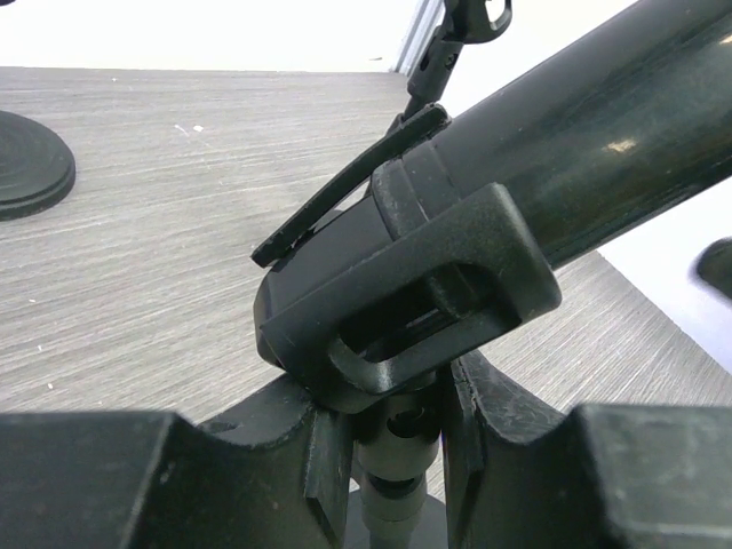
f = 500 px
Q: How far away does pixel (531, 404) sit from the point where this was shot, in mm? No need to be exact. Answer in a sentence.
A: The z-distance from the camera to pixel (531, 404) is 84 millimetres.
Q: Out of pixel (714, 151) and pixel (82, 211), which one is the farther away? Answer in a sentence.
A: From the camera's viewpoint, the farther of pixel (714, 151) and pixel (82, 211) is pixel (82, 211).
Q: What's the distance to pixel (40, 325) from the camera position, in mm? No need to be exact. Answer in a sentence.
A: Pixel (40, 325) has a depth from the camera of 312 millimetres.
